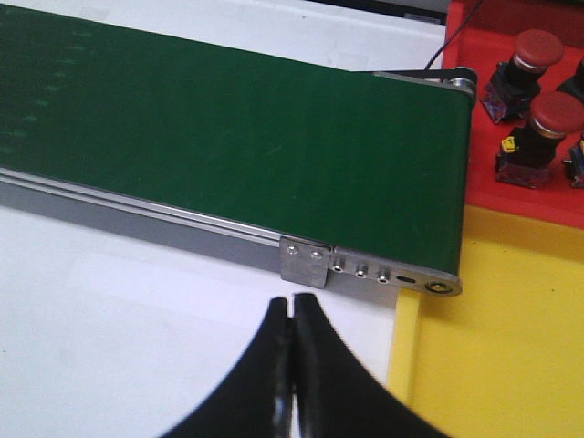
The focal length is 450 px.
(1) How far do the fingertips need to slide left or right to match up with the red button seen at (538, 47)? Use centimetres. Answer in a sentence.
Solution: In the left-right direction, the red button seen at (538, 47) is displaced from the claw by 19.1 centimetres right.
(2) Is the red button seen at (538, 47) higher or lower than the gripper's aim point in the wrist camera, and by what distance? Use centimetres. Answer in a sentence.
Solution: Measured in the wrist cam image, the red button seen at (538, 47)'s vertical distance from the end effector's aim line is 6.4 centimetres up.
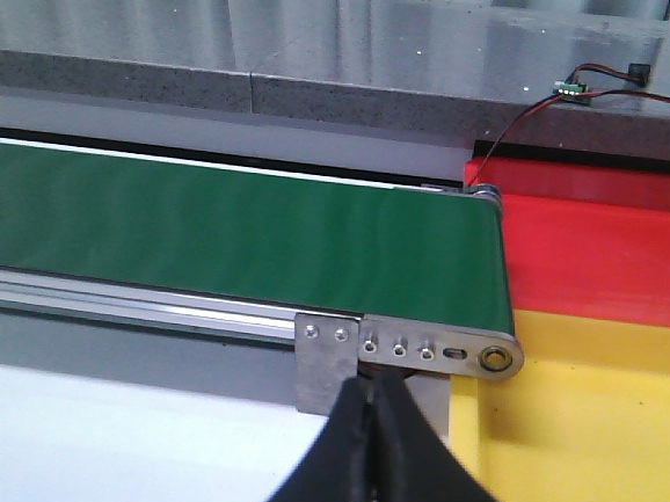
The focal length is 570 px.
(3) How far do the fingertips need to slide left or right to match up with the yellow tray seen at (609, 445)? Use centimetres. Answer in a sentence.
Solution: In the left-right direction, the yellow tray is displaced from the claw by 12.6 centimetres right.
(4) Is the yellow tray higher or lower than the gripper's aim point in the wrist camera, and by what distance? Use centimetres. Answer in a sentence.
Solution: Measured in the wrist cam image, the yellow tray's vertical distance from the end effector's aim line is 12.9 centimetres down.
